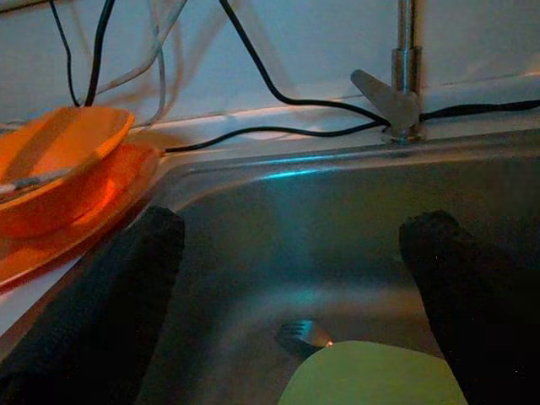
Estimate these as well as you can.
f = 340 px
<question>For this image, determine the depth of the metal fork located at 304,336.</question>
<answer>Approximately 37.1 centimeters.</answer>
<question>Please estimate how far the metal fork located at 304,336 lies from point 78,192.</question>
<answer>Approximately 26.6 centimeters.</answer>
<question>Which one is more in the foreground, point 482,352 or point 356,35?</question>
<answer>Point 482,352.</answer>
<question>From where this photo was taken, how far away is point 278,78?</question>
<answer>Approximately 38.4 centimeters.</answer>
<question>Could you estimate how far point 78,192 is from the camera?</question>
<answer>Approximately 25.5 centimeters.</answer>
